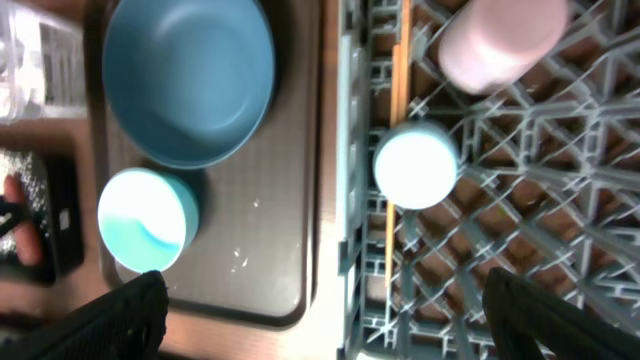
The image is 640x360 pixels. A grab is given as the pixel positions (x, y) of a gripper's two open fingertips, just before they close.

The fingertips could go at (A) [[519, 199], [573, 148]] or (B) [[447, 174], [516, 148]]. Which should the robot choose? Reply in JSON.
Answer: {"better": "A", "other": "misses"}

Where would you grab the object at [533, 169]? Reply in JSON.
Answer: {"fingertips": [[541, 194], [549, 156]]}

